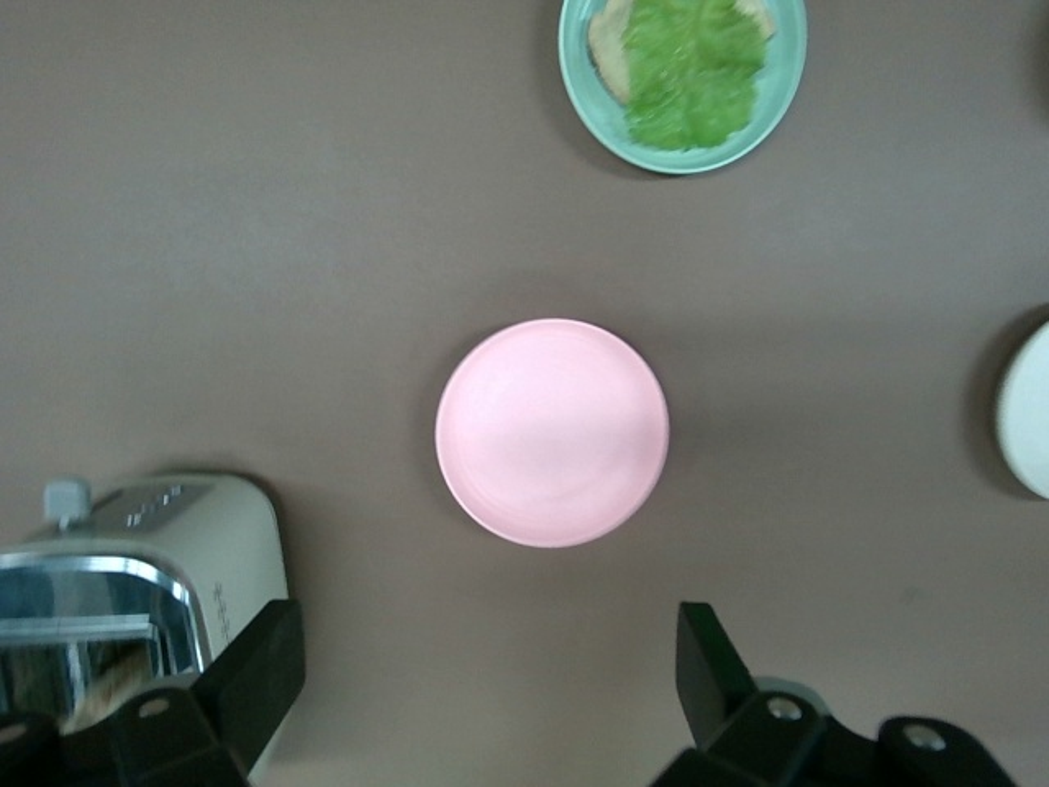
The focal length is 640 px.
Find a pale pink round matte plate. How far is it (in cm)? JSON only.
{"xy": [551, 413], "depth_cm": 55.8}
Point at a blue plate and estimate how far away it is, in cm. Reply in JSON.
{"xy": [602, 115], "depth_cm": 51.3}
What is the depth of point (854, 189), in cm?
55.5
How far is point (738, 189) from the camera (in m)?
0.546
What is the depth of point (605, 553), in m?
0.591
